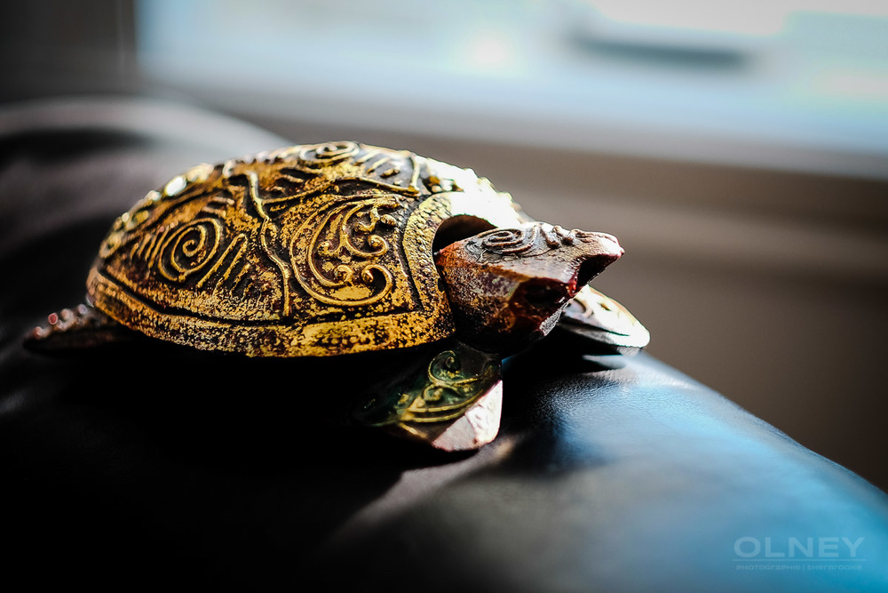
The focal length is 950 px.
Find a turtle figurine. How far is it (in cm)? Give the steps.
Location: (350, 279)
Edge pixels: (101, 257), (643, 328)
Size in the image = √((643 - 101)² + (328 - 257)²) = 547 px
True size ≈ 11.0 cm
Depth = focal length × true size / size in the image = 950 × 11.0 / 547 = 19.1 cm
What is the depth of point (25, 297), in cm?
25.8
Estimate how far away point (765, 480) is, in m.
0.178
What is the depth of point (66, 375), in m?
0.223
